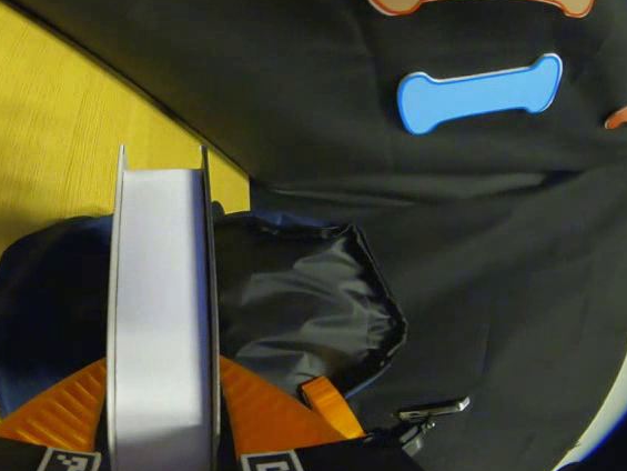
(1) Determine whether the spot at (252, 128) is positioned at a distance of less than 1000mm from the camera. Reply YES or NO.
Solution: YES
(2) I want to know how far the schoolbag at (304, 297) is from the camera.
Solution: About 281mm
(3) Need depth of the spot at (216, 382) from the camera.
Solution: About 101mm
(4) Which has the lower depth value, the spot at (184, 70) or the spot at (143, 138)?
Solution: The spot at (184, 70)
(5) How far off is the book at (162, 341) from whoever took this picture?
Solution: About 101mm
